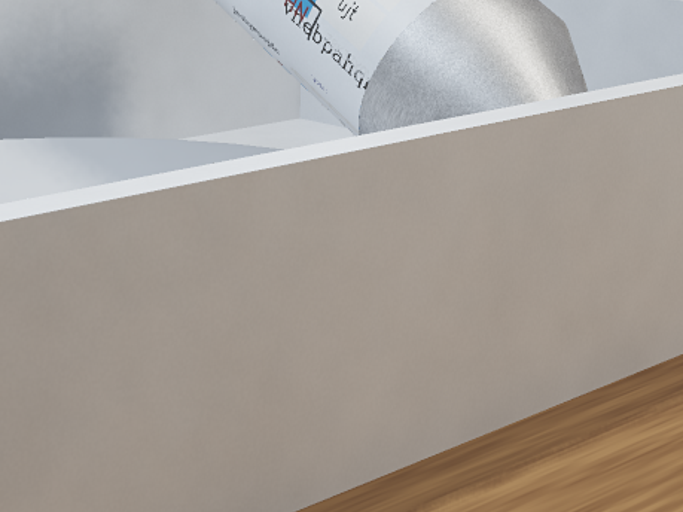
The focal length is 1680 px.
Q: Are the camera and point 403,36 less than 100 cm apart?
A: yes
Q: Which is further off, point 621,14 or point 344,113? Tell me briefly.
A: Point 621,14, by depth.
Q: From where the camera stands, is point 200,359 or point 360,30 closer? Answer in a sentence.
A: Point 200,359 is in front.
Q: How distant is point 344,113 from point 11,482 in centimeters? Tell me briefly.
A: Estimated: 24.3 cm.
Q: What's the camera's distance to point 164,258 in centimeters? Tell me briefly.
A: 31.0 cm, roughly.
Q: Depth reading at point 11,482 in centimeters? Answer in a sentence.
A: It's roughly 29.4 cm from the lens.
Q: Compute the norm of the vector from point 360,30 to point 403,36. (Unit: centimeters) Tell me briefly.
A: About 1.5 cm, straight-line.
